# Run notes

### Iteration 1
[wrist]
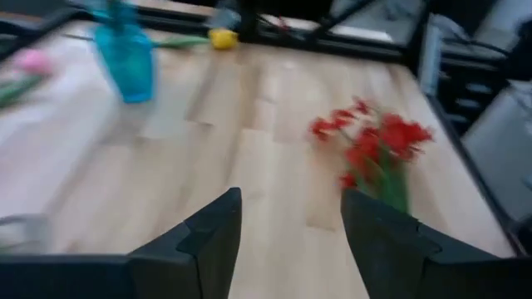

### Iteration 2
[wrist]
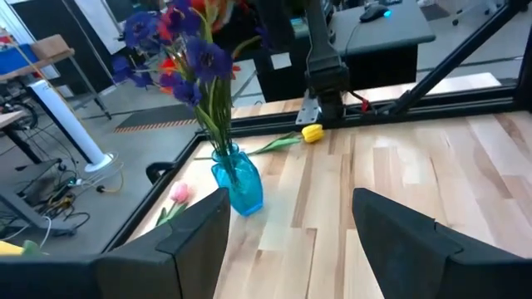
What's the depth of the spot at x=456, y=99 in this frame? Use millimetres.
approx. 563 mm
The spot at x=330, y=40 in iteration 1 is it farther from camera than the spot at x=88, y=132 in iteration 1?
yes
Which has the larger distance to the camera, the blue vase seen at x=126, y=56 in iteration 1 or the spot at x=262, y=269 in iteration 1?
the blue vase seen at x=126, y=56 in iteration 1
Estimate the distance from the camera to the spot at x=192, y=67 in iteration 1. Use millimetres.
approx. 485 mm
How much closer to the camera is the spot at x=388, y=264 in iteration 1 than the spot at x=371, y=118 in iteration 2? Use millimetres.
520 mm
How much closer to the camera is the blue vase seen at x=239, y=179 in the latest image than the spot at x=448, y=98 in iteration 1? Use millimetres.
188 mm
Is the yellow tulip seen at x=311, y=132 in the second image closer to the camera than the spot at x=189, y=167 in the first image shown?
no
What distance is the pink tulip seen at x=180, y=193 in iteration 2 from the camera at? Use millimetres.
approx. 551 mm
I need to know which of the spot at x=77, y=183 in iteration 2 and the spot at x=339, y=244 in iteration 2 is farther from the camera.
the spot at x=77, y=183 in iteration 2
